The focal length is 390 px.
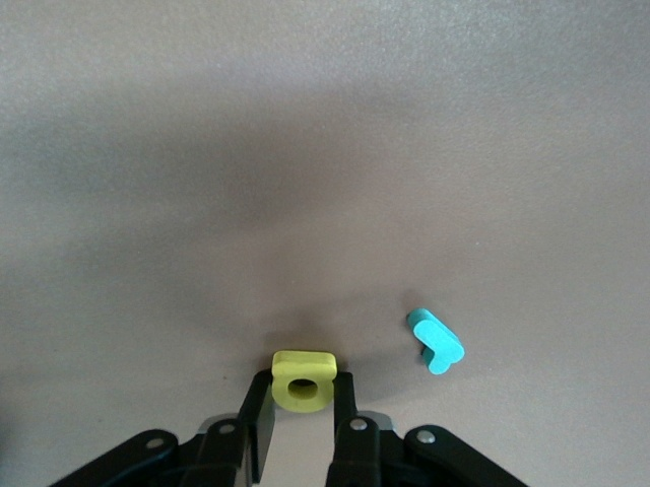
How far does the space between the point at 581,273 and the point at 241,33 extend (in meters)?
0.14

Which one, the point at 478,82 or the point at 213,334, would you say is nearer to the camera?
the point at 478,82

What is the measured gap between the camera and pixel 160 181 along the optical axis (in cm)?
12.2

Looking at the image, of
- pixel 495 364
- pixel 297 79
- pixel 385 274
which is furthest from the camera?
pixel 495 364

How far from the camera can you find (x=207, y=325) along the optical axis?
144mm

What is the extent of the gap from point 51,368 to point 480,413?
17.5 centimetres

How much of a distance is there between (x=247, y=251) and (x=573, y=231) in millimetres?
115

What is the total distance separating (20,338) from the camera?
0.14m

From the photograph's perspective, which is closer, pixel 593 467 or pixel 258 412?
pixel 258 412

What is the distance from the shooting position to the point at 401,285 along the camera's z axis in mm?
143

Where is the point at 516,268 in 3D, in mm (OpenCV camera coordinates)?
(69, 7, 143)

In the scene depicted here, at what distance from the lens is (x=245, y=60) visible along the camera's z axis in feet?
0.36

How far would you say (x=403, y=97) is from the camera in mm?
116

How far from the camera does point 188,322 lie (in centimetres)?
14.3

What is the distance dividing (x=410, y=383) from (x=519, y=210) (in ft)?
0.26

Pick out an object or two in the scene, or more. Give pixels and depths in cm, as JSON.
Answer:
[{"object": "yellow a-shaped letter", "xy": [303, 380], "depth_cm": 15.5}, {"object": "teal r-shaped letter", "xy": [436, 342], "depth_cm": 14.5}]

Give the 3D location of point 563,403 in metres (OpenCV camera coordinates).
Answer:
(0.104, 0.069, 0.173)

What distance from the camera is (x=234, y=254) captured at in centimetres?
13.3
